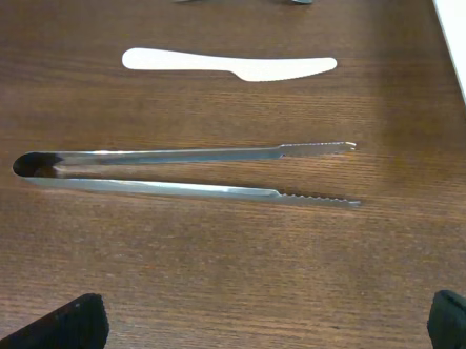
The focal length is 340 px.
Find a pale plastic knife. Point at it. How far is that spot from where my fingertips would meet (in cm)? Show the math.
Where the fingertips would meet: pixel (267, 311), depth ≈ 9.5 cm
Pale plastic knife: pixel (256, 69), depth ≈ 26.7 cm
Forward = object depth − fingertip depth = 26.7 − 9.5 = 17.2 cm
Right of the fingertips ≈ -1.1 cm
Down from the fingertips ≈ -12.8 cm
Distance = √(forward² + right² + down²) = √(17.2² + (-1.1)² + (-12.8)²) = 21.5 cm
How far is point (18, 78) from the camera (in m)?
0.292
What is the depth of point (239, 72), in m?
0.268
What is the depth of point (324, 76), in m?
0.257
